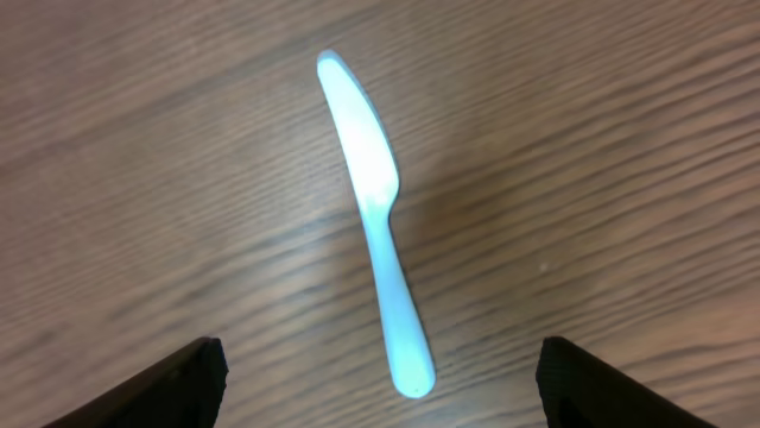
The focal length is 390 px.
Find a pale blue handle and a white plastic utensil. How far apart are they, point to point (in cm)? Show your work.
Pale blue handle: at (410, 360), depth ≈ 19.3 cm
White plastic utensil: at (373, 172), depth ≈ 18.7 cm
Difference across the image ≈ 9.5 cm
Depth difference = 19.3 − 18.7 = 0.6 cm
Straight-line distance = √(difference across the image² + depth difference²) = √(9.5² + 0.6²) = 9.5 cm
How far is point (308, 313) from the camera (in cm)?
19.9
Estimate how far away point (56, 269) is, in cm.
20.1
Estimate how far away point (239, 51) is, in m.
0.186
